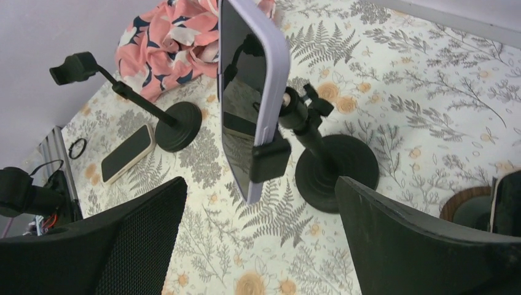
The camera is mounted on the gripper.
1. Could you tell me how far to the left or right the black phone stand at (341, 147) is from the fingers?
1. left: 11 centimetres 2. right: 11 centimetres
2.
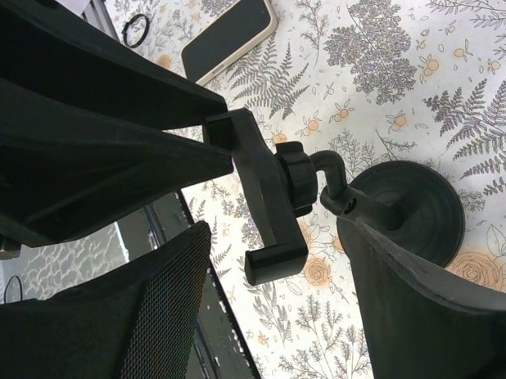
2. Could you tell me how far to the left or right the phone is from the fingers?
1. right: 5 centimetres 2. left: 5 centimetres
2.
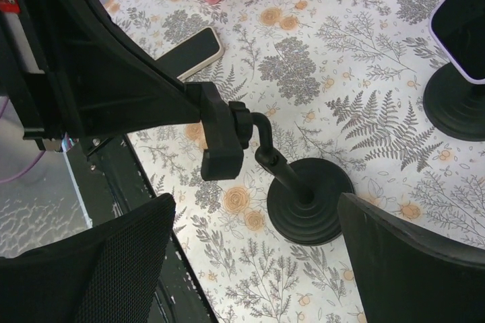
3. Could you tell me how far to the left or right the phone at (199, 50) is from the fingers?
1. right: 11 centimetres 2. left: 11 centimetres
2.
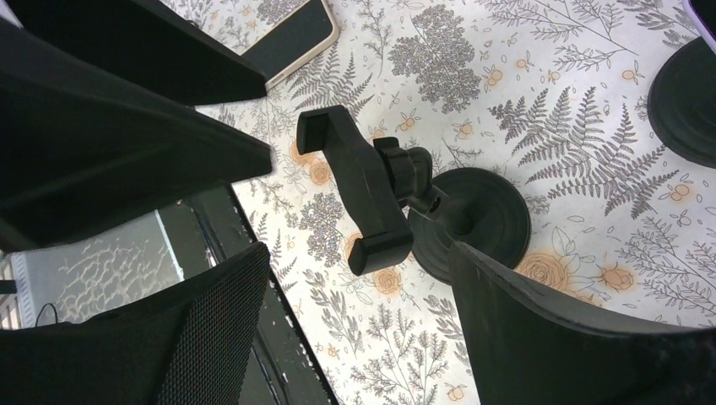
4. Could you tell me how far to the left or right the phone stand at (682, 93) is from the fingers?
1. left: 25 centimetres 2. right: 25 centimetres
2.
